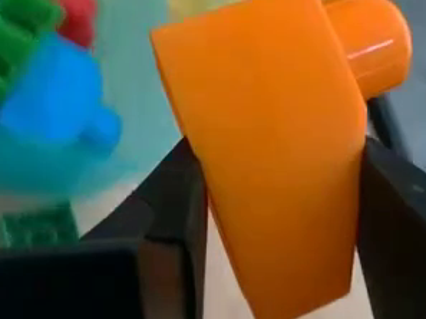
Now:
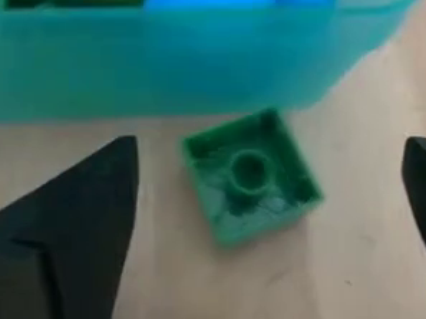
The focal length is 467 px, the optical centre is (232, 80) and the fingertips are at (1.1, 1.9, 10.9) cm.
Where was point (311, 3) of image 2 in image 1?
[104, 136]
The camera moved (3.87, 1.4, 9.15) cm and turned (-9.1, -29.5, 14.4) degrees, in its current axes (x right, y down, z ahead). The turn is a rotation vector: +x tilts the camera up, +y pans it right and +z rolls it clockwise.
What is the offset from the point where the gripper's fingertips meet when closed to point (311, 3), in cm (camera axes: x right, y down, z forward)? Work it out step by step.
Same point in image 1: (104, 136)
Lens distortion: small
With the camera's turn undone = (104, 136) rotated by (9.1, 29.5, -14.4) degrees = (356, 60)
Shift in y = 60 - 3 = 57 px
Pixels from centre = 60 - 80 = -20 px
Depth = (focal length * move down - pixels from centre * move ahead) / shift = (467 * 1.4 - (-20) * 9.15) / 57 = (653.8 - (-183)) / 57 = 836.8 / 57 = 14.7 cm
Right of the camera = (x - centre x) * depth / focal length = (311 - 232) * 14.7 / 467 = 2.5 cm
Down from the camera = (y - centre y) * depth / focal length = (3 - 80) * 14.7 / 467 = -2.4 cm
Offset = (right, down, depth) - fingertips = (2.5, -2.4, 14.7) - (1.1, 1.9, 10.9) = (1.4, -4.3, 3.8) cm
Would closing now pinch that exact spot? no
